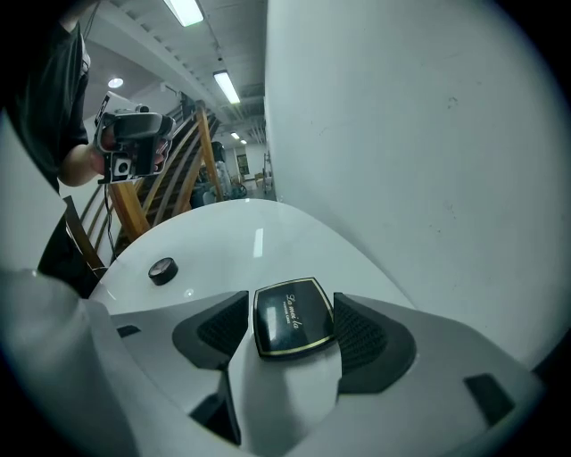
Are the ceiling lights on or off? Switched on
How far back from the lens is the compact at (292,324) in cm? Roughly is fine. around 8 cm
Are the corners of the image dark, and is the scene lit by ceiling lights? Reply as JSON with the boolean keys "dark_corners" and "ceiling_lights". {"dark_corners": true, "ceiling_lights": true}
Need depth of point (362,303) from the camera. In cm, please. Roughly is fine. around 7 cm
Tell me how far into the scene point (298,133) sits, measured from the camera. In cm, please. Roughly is fine. around 42 cm
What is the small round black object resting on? It is resting on the glossy white table.
